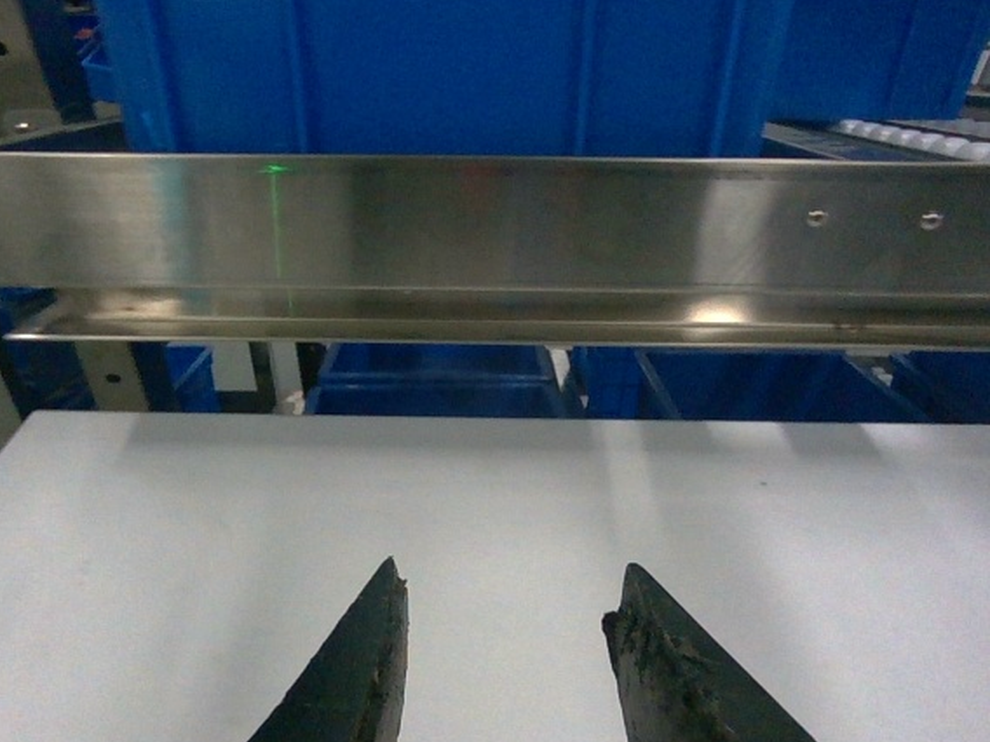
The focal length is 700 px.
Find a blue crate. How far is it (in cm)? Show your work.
Position in the image: (359, 74)
Edges: (114, 75), (774, 75)
Span in pixels = 774 - 114 = 660 px
True span ≈ 32.6 cm
Distance from the camera = focal length × true span / span in pixels = 700 × 32.6 / 660 = 34.6 cm
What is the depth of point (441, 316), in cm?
39.5
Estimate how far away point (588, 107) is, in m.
0.34
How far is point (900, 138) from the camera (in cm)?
68.0
